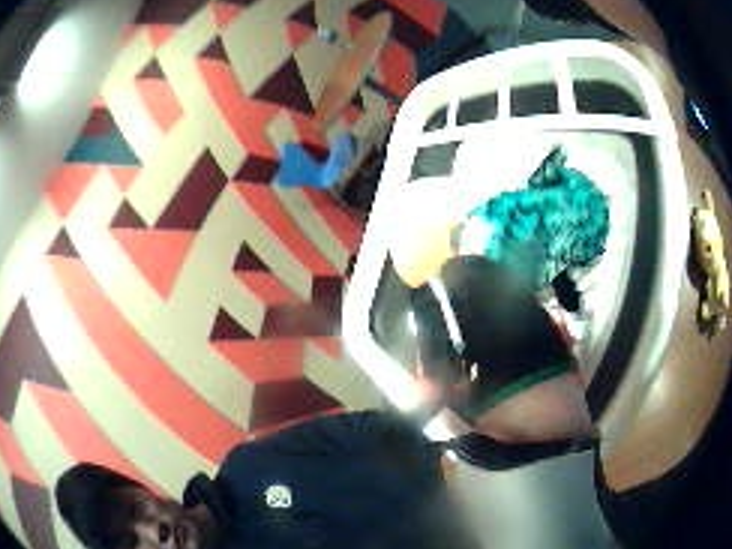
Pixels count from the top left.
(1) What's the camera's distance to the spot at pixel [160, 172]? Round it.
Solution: 1.2 m
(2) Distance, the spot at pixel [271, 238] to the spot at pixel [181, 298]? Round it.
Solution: 0.8 m
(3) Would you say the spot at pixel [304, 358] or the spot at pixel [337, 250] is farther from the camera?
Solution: The spot at pixel [337, 250]
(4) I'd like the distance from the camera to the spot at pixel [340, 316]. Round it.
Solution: 1.7 m
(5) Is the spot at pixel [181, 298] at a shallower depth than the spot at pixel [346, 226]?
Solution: Yes
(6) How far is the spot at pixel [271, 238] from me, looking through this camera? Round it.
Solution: 1.6 m
